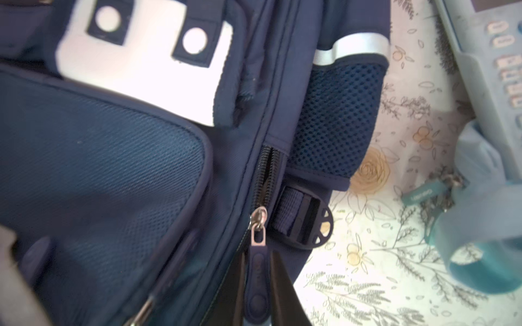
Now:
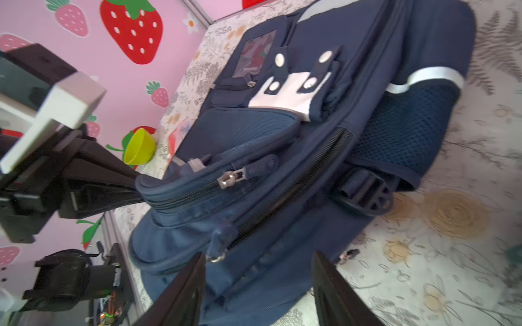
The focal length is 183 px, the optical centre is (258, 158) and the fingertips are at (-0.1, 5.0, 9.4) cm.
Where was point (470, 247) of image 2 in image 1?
[377, 200]
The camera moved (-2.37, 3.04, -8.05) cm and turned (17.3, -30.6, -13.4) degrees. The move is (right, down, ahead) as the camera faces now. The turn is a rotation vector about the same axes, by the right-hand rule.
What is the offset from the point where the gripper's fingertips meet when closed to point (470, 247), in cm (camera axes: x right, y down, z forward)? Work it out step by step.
Same point in image 1: (377, 200)
Lens distortion: small
Without the rotation = (377, 200) rotated by (-17.3, 30.6, 13.4) degrees = (664, 437)
Disparity in x = 664 - 470 = 194 px
Pixels from centre = 664 - 258 = 406 px
Depth = (focal length * move right - pixels from centre * move ahead) / disparity = (183 * (-2.37) - 406 * (-8.05)) / 194 = (-433.71 - (-3268.3)) / 194 = 2834.59 / 194 = 14.6 cm
Right of the camera: about 17.0 cm
Down from the camera: about 6.7 cm
From the fingertips = (right, down, depth) - fingertips = (17.0, 6.7, 14.6) - (-0.1, 5.0, 9.4) = (17.1, 1.7, 5.2) cm
Is that point where the fingertips would close? no
